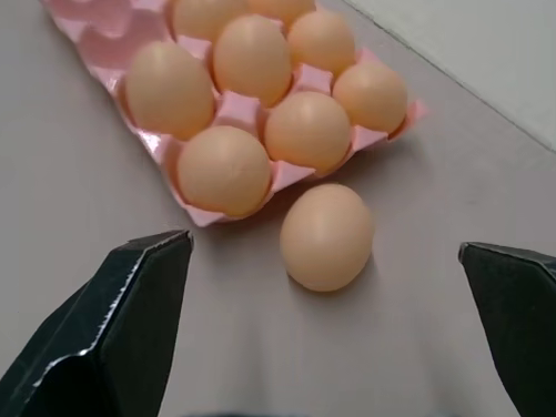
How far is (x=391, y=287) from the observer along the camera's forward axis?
191mm

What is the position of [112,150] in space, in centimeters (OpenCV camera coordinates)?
(-8.5, -3.0, 23.0)

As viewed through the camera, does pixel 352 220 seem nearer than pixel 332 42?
Yes

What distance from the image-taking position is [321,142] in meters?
0.193

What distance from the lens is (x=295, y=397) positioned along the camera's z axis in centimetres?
16.1

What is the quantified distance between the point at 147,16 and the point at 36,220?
12.4 cm

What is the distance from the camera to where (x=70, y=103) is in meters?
0.247

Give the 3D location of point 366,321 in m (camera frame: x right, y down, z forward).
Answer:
(0.037, 0.047, 0.181)

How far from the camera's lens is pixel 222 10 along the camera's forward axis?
0.233 m

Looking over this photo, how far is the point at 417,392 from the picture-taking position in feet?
0.537

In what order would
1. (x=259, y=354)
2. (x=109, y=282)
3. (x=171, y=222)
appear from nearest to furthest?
(x=109, y=282)
(x=259, y=354)
(x=171, y=222)

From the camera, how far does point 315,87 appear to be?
223mm

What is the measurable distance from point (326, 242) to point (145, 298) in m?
0.106

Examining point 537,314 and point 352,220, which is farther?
point 352,220

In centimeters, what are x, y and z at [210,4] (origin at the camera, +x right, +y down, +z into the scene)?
(-3.5, -10.6, 23.3)

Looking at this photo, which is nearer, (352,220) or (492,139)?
(352,220)

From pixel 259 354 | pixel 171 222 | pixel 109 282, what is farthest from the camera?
pixel 171 222

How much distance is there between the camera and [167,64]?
0.200m

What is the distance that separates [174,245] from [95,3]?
238 millimetres

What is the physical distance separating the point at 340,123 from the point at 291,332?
0.304ft

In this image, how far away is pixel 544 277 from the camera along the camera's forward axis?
7.0cm

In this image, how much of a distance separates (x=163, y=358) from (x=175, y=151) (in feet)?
0.420

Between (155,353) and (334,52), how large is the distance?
0.195 metres
